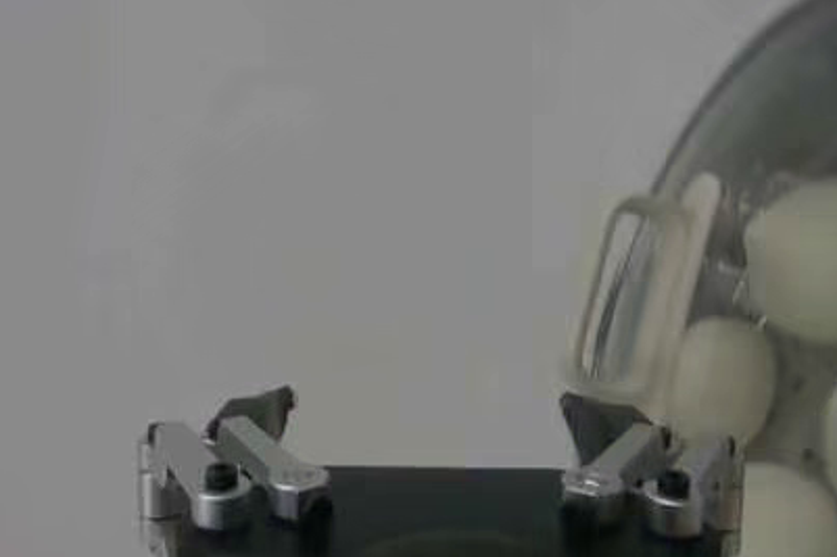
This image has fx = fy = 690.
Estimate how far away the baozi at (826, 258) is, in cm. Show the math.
Actual size ~ 7.8 cm
Edge pixels: (826, 180), (826, 343)
Size in pixels = 343 - 180 = 163 px
Depth = focal length * actual size / size in pixels = 690 * 7.8 / 163 = 33.0 cm
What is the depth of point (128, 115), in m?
0.606
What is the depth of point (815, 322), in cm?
32.0
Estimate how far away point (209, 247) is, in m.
0.605
